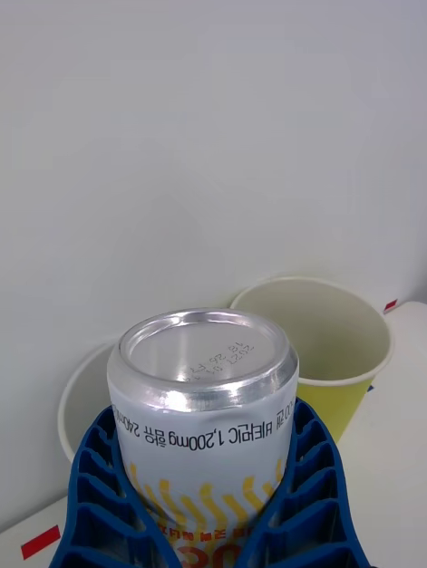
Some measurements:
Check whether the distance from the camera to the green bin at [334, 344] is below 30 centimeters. Nope.
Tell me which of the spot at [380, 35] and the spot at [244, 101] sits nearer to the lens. The spot at [244, 101].
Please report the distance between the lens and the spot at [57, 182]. Approx. 32.1 centimeters.
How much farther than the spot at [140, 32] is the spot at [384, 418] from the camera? Approx. 30.1 centimeters.
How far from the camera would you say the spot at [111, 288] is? Approx. 40.1 centimeters.
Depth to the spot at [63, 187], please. Approx. 32.5 centimeters.
